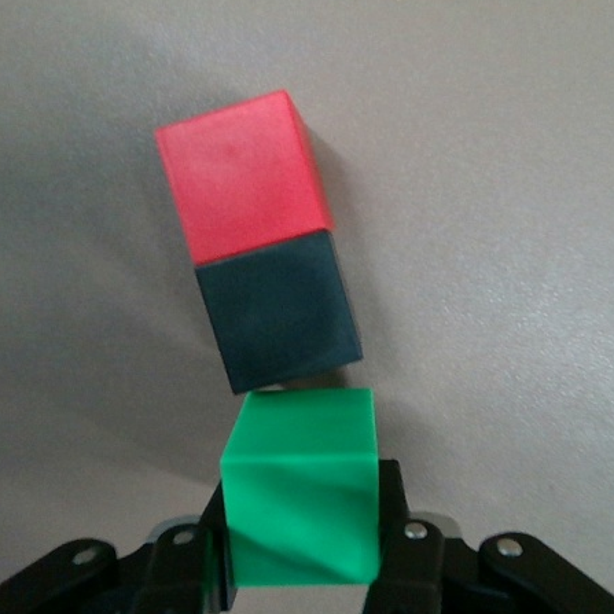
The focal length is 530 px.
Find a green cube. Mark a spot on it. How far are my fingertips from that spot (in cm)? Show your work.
Where the fingertips would meet: at (313, 488), depth: about 16.4 cm
Green cube: at (300, 456), depth: about 12.0 cm
Ahead = object depth - fingertip depth = 12.0 - 16.4 = -4.4 cm
Right of the fingertips: about 0.0 cm
Down from the fingertips: about -2.3 cm
Straight-line distance = sqrt(ahead^2 + right^2 + down^2) = sqrt((-4.4)^2 + 0.0^2 + (-2.3)^2) = 5.0 cm
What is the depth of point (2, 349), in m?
0.17
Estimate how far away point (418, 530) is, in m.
0.12
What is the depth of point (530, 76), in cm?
16.3
